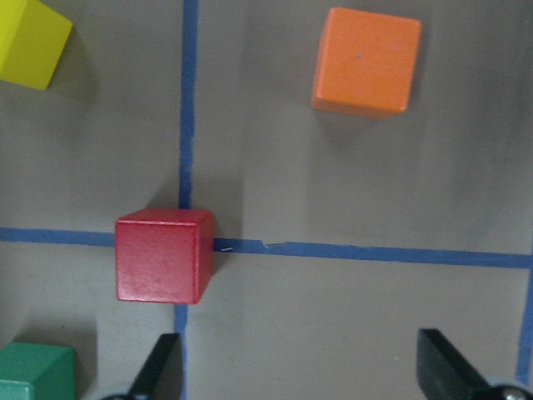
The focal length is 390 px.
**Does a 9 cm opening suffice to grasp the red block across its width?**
yes

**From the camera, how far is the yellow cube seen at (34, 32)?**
About 22.4 cm.

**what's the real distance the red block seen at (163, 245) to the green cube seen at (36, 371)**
approx 12.7 cm

